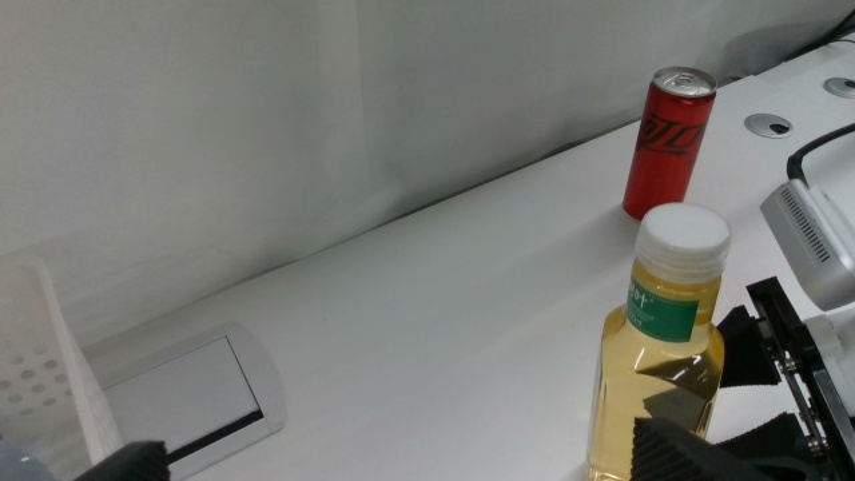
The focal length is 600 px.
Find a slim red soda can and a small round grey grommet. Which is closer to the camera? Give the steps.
Slim red soda can: at (681, 92), depth ≈ 50.4 cm
Small round grey grommet: at (770, 126), depth ≈ 69.2 cm
Compare the depths: 50.4 < 69.2
Answer: slim red soda can
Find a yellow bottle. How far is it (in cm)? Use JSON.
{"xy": [660, 366], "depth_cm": 27.0}
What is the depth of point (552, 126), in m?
0.687
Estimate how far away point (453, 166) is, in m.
0.630
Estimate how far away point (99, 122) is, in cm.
40.1
